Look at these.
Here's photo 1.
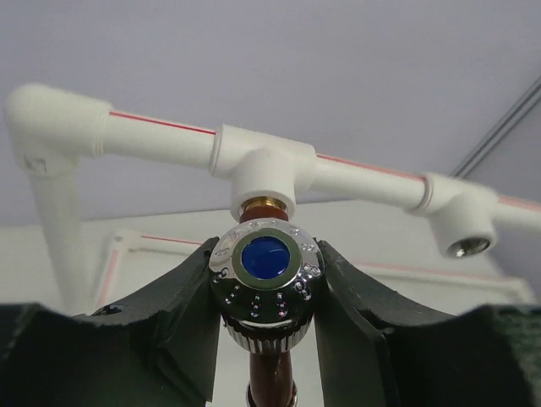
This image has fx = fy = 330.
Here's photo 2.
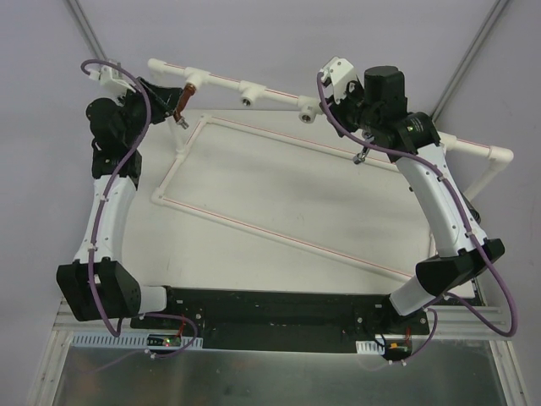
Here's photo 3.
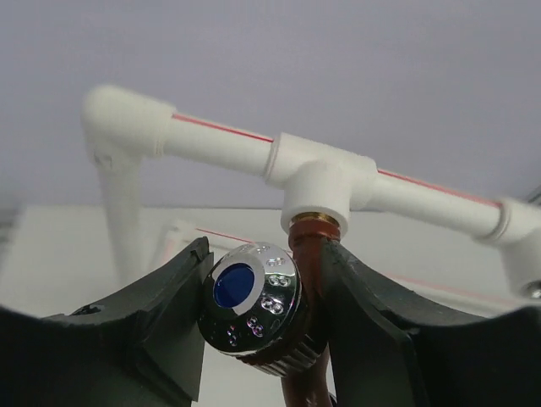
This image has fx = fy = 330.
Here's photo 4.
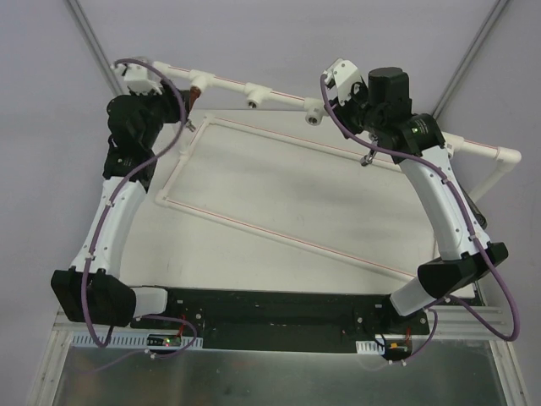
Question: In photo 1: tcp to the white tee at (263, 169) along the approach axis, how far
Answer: 2.2 inches forward.

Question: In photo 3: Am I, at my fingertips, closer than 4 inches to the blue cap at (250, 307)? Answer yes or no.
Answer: yes

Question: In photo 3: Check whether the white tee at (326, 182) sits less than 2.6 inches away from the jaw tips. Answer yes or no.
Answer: yes

